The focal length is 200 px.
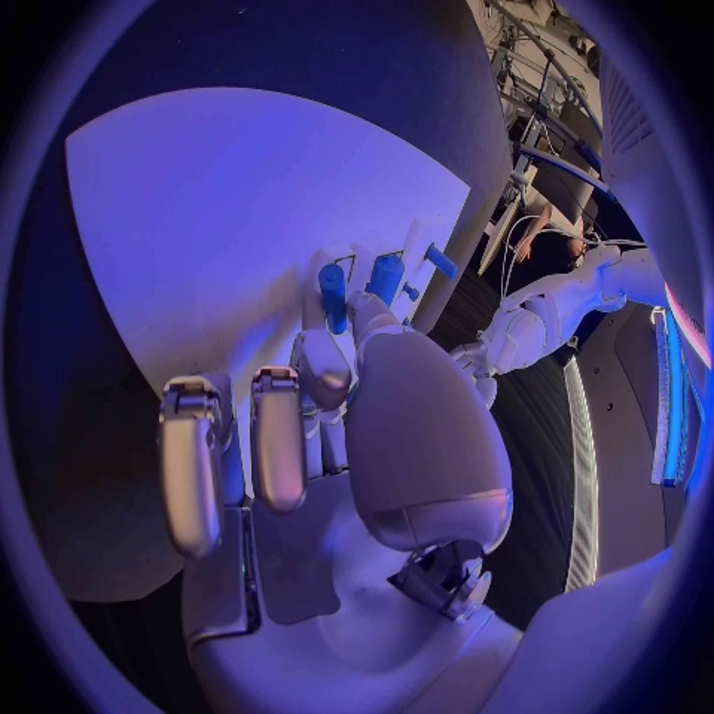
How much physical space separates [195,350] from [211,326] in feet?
0.04

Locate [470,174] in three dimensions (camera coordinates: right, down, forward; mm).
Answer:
(175, -212, 216)

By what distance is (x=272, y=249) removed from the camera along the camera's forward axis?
0.09 m

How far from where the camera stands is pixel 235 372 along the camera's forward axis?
0.12 meters

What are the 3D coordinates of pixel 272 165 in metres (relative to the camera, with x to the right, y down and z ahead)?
(-0.034, -0.066, 0.068)

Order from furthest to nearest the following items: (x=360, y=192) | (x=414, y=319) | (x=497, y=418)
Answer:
(x=497, y=418) → (x=414, y=319) → (x=360, y=192)

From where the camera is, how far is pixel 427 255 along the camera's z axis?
0.753 ft

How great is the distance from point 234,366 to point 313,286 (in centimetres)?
6.7

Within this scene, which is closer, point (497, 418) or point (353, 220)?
point (353, 220)

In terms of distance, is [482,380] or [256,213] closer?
[256,213]

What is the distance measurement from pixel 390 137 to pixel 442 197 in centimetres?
12.6

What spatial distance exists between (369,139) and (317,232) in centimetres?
5.6

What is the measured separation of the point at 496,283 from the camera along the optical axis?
166.4cm

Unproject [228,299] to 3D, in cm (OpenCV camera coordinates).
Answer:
(-6.1, -2.3, 8.8)

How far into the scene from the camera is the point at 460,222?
29.3 centimetres

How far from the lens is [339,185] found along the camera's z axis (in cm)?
9.8

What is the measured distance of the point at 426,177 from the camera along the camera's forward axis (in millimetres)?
149

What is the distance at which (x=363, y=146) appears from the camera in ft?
0.30

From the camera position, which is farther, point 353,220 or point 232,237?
point 353,220

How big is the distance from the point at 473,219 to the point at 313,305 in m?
0.43

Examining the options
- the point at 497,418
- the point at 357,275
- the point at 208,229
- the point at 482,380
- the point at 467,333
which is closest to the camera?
the point at 208,229

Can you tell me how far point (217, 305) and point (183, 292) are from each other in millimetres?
19

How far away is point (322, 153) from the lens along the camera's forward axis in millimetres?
80
